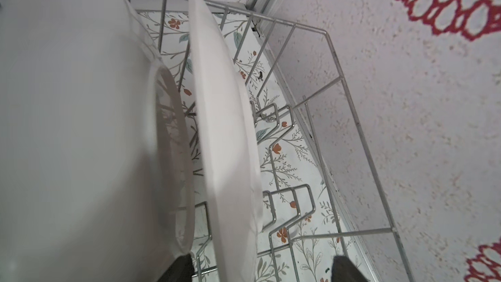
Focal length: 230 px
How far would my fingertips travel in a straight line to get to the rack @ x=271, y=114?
253 mm
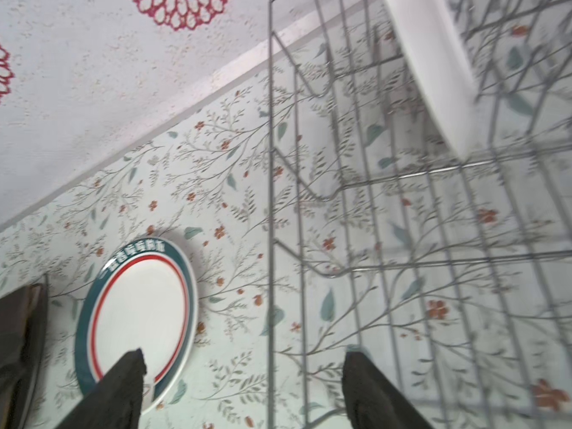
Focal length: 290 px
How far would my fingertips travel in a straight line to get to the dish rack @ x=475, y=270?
240 mm
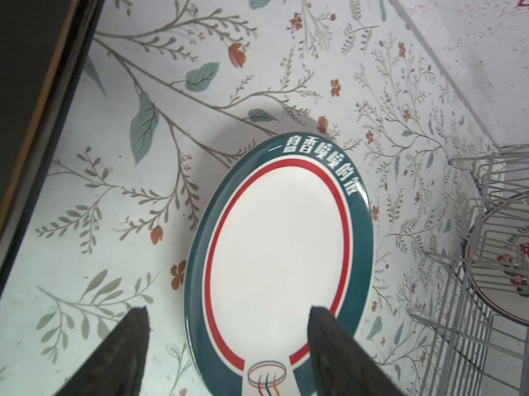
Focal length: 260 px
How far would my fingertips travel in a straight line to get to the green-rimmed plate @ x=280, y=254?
140 mm
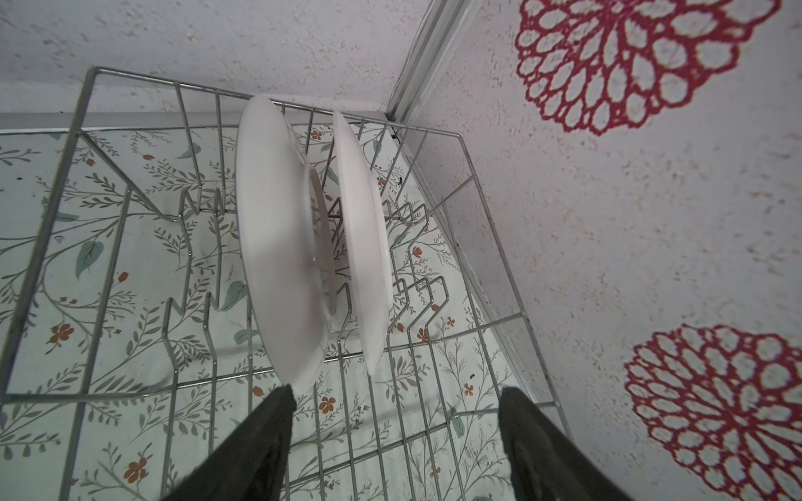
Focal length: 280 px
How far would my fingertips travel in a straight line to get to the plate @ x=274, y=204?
105 mm
